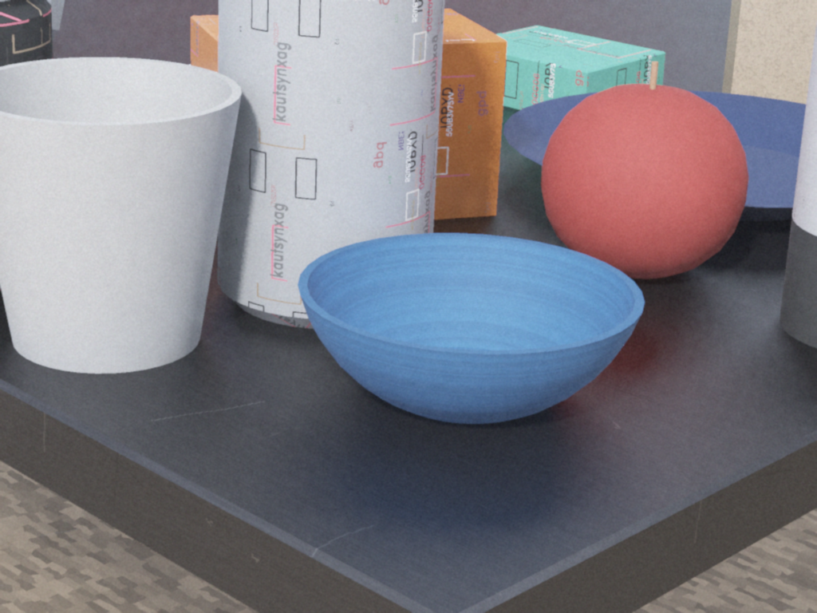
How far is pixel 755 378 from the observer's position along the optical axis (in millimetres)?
590

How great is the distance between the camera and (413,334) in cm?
59.3

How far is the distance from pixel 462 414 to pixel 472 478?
0.026 meters

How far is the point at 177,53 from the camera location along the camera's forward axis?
3.297 ft

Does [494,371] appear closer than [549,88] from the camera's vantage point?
Yes

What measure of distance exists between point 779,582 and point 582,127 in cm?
129.8

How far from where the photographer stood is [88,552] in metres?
1.852

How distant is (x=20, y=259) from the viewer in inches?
21.96

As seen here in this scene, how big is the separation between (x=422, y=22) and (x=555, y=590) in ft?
0.695

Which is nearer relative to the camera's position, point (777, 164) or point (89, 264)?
point (89, 264)

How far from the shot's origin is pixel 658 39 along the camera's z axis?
43.27 inches

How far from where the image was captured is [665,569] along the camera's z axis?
1.656 ft

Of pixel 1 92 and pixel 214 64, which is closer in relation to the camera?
pixel 1 92

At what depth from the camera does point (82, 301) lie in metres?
0.557

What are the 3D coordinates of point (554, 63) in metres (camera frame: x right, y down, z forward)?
(0.074, -0.124, 0.895)

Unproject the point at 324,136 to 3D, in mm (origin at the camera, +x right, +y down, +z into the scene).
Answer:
(-28, -57, 584)

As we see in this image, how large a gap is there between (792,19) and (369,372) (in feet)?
1.484
